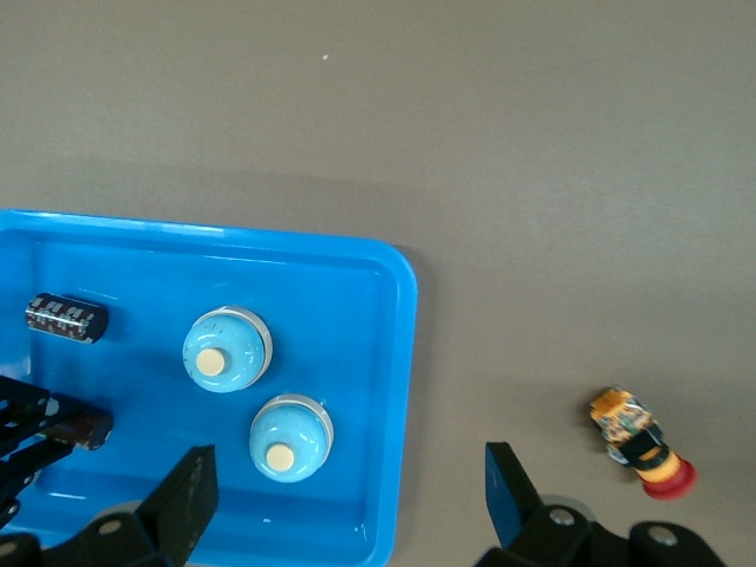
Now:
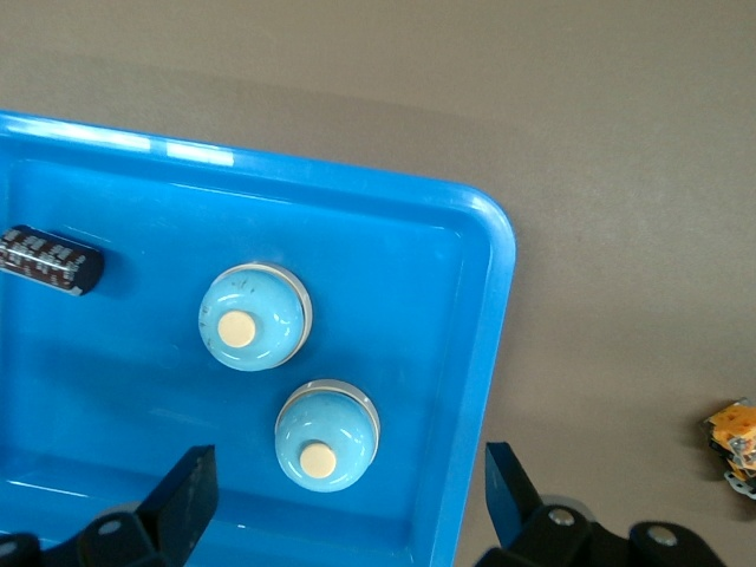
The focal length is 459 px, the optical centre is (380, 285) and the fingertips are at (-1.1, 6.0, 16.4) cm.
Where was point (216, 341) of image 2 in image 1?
[196, 372]
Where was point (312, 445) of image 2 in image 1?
[274, 446]
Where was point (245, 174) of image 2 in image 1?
[209, 244]
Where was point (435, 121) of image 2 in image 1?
[353, 188]
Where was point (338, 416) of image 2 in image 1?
[295, 422]
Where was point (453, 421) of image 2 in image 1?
[383, 420]
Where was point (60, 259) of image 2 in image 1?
[75, 317]
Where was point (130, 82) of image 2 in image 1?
[118, 176]
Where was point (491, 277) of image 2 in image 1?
[400, 308]
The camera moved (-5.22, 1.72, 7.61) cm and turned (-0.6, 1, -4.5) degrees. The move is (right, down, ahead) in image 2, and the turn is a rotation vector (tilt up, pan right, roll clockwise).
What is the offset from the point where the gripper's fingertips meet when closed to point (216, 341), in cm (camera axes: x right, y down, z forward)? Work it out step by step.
Same point in image 1: (196, 372)
Lens distortion: small
With the camera's turn undone = (196, 372) rotated by (0.6, -1, 4.5) degrees = (181, 353)
Disparity in x = 181 - 216 = -35 px
Pixels from centre = 181 - 380 = -199 px
Depth = (focal length * move right - pixels from centre * move ahead) / disparity = (459 * (-5.22) - (-199) * 7.61) / (-35) = (-2395.98 - (-1514.39)) / (-35) = -881.59 / (-35) = 25.2 cm
Right of the camera = (x - centre x) * depth / focal length = (216 - 380) * 25.2 / 459 = -9.0 cm
Down from the camera = (y - centre y) * depth / focal length = (341 - 285) * 25.2 / 459 = 3.1 cm
Offset = (right, down, depth) - fingertips = (-9.0, 3.1, 25.2) - (-1.1, 6.0, 16.4) = (-7.9, -2.9, 8.8) cm
Between the fingers? no
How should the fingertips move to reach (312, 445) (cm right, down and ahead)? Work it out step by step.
Same point in image 1: (274, 446)
Lens distortion: small
With the camera's turn undone = (274, 446) rotated by (0.6, -1, 4.5) degrees = (254, 432)
Disparity in x = 254 - 312 = -58 px
Pixels from centre = 254 - 380 = -126 px
Depth = (focal length * move right - pixels from centre * move ahead) / disparity = (459 * (-5.22) - (-126) * 7.61) / (-58) = (-2395.98 - (-958.86)) / (-58) = -1437.12 / (-58) = 24.8 cm
Right of the camera = (x - centre x) * depth / focal length = (312 - 380) * 24.8 / 459 = -3.7 cm
Down from the camera = (y - centre y) * depth / focal length = (445 - 285) * 24.8 / 459 = 8.6 cm
Offset = (right, down, depth) - fingertips = (-3.7, 8.6, 24.8) - (-1.1, 6.0, 16.4) = (-2.6, 2.6, 8.4) cm
Between the fingers? no
